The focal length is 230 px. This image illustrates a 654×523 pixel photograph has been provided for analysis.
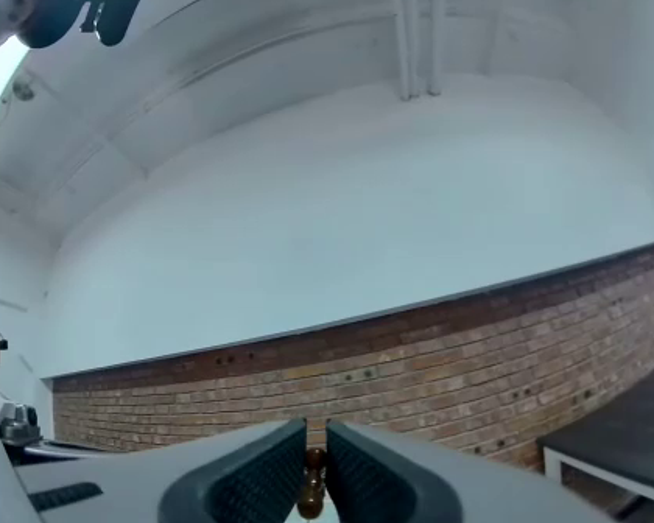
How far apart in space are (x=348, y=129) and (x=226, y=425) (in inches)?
67.86

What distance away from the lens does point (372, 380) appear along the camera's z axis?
2.814 feet

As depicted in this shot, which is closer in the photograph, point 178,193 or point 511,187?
point 511,187

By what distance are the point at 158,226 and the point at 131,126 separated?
91.8 cm

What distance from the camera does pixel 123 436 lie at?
917mm

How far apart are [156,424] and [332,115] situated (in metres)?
2.151

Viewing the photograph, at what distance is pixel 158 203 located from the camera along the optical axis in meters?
1.501

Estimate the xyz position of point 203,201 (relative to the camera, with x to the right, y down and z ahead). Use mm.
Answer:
(-753, -392, 1357)

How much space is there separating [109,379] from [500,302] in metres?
2.377

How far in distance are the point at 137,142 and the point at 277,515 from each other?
2376 millimetres

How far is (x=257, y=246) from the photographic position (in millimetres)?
1102

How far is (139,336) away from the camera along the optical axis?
40.77 inches

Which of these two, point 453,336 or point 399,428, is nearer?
point 399,428

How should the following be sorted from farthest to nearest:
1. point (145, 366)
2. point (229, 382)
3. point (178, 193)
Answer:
1. point (178, 193)
2. point (145, 366)
3. point (229, 382)

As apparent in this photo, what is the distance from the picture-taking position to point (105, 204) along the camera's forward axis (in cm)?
182.2

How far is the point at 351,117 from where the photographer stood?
1403 mm

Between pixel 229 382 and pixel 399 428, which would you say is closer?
pixel 399 428

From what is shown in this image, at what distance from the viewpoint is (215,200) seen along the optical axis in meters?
1.330

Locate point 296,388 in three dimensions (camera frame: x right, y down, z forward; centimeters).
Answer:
(-12.9, 54.1, 90.1)

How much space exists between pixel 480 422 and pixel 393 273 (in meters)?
0.695

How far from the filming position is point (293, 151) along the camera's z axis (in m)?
1.358

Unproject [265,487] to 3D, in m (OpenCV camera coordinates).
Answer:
(-0.020, 0.075, 0.054)

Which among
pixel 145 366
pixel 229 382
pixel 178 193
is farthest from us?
pixel 178 193
